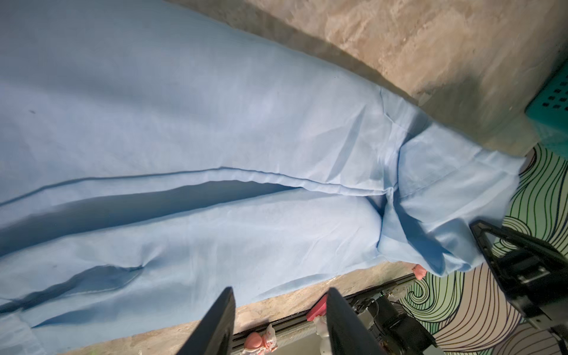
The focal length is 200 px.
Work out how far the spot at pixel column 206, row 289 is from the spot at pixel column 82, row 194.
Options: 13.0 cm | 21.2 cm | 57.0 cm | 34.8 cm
13.0 cm
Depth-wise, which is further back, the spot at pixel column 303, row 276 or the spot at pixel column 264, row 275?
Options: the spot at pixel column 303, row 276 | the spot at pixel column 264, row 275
the spot at pixel column 303, row 276
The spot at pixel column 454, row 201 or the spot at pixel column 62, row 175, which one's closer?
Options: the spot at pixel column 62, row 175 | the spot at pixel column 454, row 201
the spot at pixel column 62, row 175
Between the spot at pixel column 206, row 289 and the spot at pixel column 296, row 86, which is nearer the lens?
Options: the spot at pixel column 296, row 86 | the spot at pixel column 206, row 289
the spot at pixel column 296, row 86
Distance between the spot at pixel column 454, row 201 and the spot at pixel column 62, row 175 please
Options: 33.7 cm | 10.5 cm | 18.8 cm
33.7 cm
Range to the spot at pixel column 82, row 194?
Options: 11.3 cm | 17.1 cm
11.3 cm
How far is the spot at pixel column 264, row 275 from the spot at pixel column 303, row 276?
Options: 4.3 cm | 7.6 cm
7.6 cm
